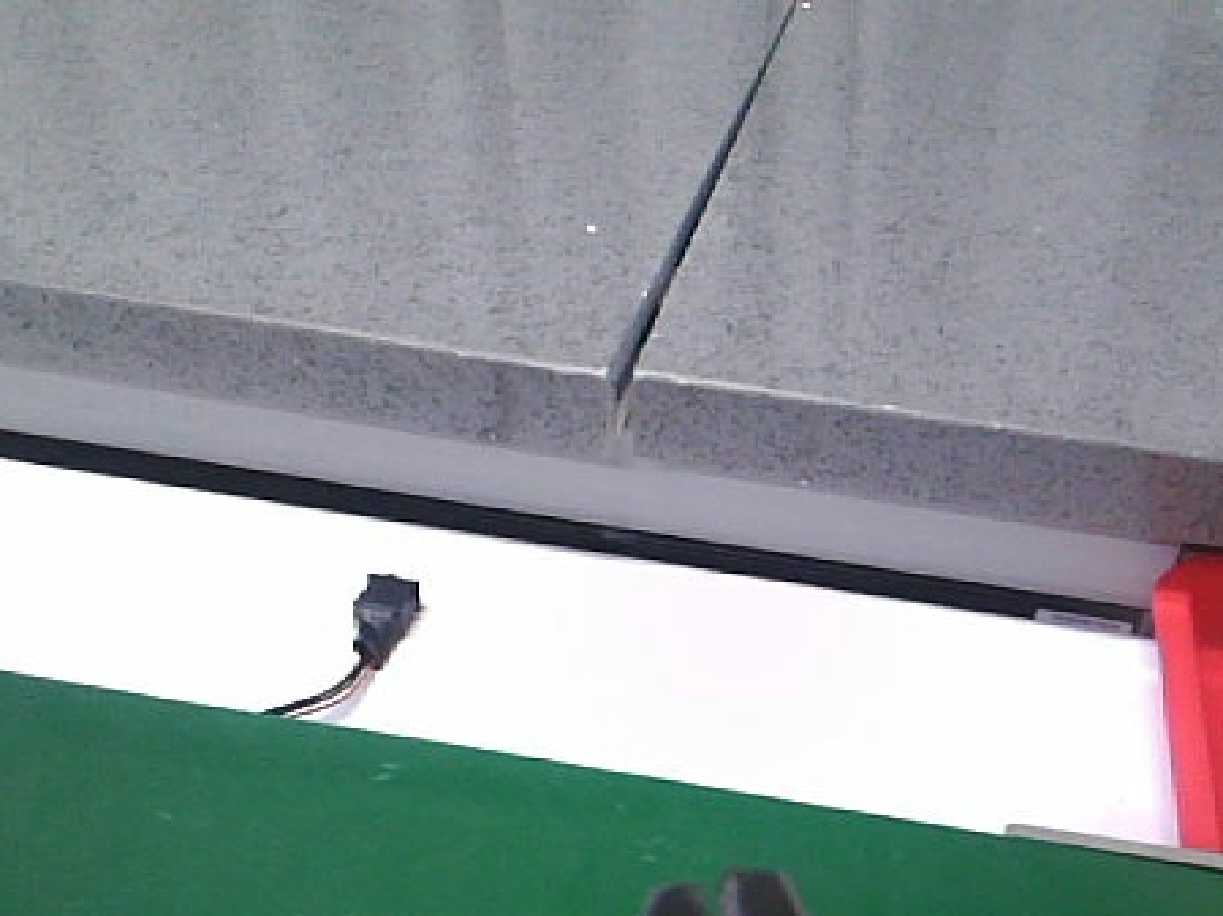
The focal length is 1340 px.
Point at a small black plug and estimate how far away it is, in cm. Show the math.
Location: (384, 610)
Edges: (361, 658), (401, 578)
Span in pixels = √((401 − 361)² + (658 − 578)²) = 89 px
True span ≈ 3.6 cm
Depth = focal length × true span / span in pixels = 1340 × 3.6 / 89 = 54.2 cm
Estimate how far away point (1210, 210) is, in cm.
62.0
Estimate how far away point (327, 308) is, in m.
0.512
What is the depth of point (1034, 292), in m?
0.553
